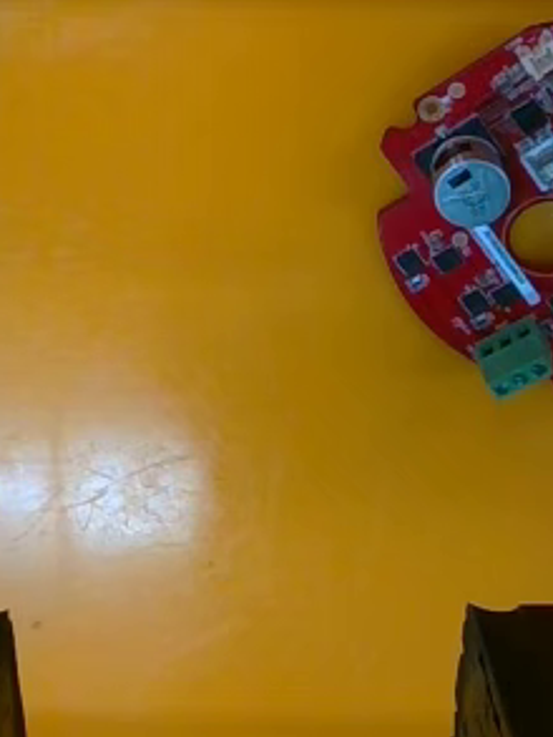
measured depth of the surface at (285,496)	10.9 inches.
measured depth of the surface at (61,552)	11.2 inches.
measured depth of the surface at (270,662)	12.0 inches.
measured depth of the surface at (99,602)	11.5 inches.
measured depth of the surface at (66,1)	8.1 inches.
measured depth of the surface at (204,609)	11.6 inches.
